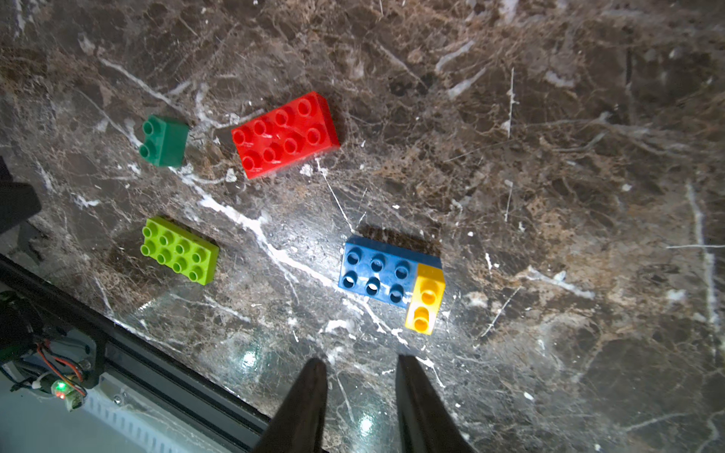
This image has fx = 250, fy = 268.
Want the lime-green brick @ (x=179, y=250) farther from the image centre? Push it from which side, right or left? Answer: right
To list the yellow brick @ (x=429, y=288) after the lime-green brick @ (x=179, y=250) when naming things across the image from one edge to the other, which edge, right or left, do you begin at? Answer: left
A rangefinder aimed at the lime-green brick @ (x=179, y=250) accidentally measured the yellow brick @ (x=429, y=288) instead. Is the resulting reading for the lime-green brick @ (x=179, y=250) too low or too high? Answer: too low
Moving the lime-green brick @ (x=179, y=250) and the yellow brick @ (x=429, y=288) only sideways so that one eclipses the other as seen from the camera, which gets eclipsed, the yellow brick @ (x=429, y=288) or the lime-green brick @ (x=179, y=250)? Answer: the lime-green brick
